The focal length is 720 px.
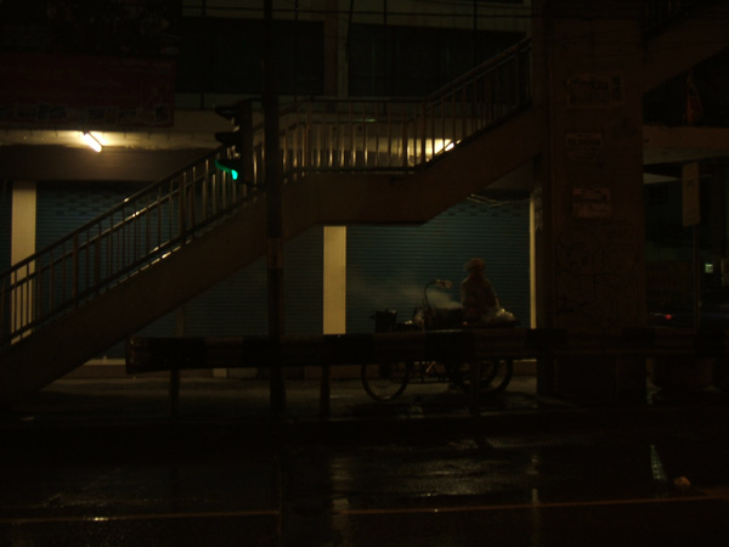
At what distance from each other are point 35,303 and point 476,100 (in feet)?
23.7

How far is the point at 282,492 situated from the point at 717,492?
3.66 m

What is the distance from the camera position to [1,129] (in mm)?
11484

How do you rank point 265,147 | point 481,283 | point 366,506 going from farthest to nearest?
1. point 481,283
2. point 265,147
3. point 366,506

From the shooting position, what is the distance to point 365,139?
10289 millimetres

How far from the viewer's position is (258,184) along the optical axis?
370 inches

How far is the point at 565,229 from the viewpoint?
10539mm

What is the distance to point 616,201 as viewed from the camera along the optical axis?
10609 mm

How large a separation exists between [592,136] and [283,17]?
21.1ft

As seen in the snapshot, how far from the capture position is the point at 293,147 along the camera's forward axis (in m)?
10.6

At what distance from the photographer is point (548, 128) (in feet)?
35.1

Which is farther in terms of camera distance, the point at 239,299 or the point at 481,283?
the point at 239,299

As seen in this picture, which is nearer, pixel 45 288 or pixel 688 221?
pixel 688 221

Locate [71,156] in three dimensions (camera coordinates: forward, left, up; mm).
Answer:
(12891, 5227, 2088)

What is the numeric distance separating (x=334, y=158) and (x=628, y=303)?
15.7ft

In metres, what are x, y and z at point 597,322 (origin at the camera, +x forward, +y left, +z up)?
(10.51, -3.38, -0.71)

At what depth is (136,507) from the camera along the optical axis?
19.2ft

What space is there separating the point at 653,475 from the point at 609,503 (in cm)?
113

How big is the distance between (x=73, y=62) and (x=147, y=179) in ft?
7.75

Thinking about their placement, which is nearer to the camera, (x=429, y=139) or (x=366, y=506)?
(x=366, y=506)

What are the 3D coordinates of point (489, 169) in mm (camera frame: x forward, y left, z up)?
(10570, -1819, 1517)

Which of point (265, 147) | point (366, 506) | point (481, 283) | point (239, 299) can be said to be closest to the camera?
point (366, 506)

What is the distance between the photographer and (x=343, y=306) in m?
13.5
